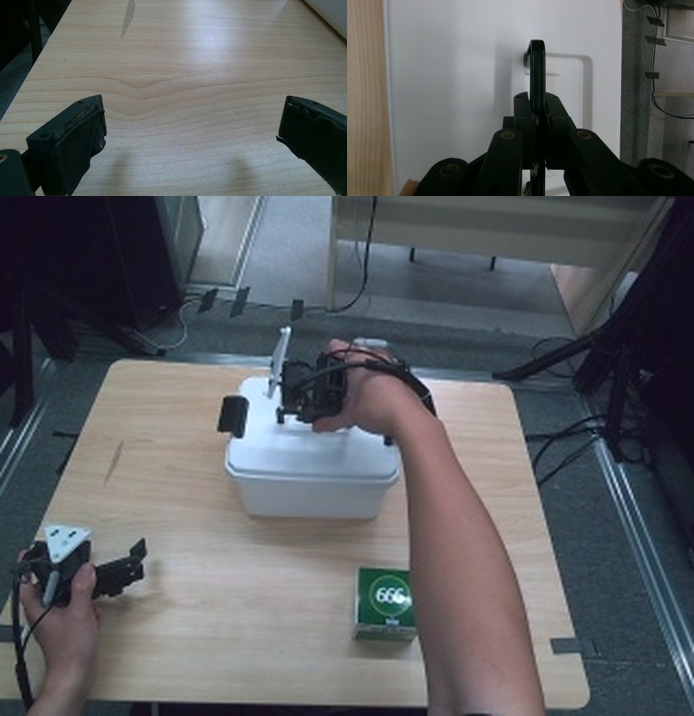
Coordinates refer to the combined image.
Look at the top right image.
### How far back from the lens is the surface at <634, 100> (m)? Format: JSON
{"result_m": 1.21}

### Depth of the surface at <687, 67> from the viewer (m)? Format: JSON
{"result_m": 1.39}

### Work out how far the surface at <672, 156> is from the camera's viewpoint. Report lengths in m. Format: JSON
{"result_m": 1.37}

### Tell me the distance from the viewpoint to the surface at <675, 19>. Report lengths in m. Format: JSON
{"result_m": 1.31}

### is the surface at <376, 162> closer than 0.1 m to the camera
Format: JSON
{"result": false}

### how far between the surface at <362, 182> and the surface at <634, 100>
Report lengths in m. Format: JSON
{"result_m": 1.39}

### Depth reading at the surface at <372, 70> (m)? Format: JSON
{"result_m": 0.22}

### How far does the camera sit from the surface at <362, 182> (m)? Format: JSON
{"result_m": 0.22}

